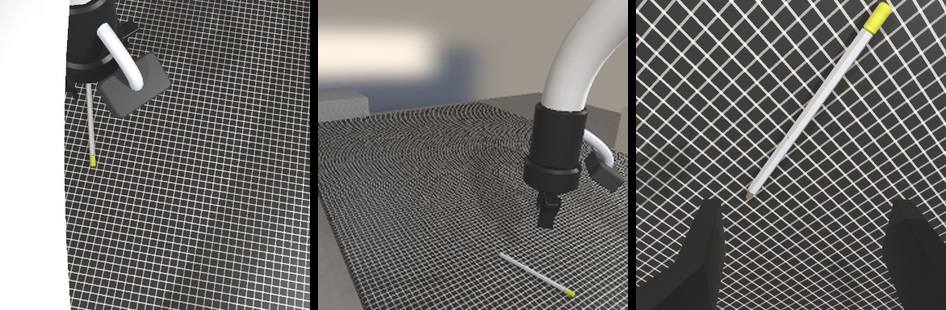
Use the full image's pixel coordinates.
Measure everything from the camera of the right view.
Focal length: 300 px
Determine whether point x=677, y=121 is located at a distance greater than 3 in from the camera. Yep.
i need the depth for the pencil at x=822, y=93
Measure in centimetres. About 17.7 cm from the camera.
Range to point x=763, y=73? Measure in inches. Maybe 6.9 in.
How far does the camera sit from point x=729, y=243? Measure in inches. I'd estimate 9.7 in.
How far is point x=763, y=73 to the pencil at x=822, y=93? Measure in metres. Just about 0.036 m.
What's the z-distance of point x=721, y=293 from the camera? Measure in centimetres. I'd estimate 27.9 cm.
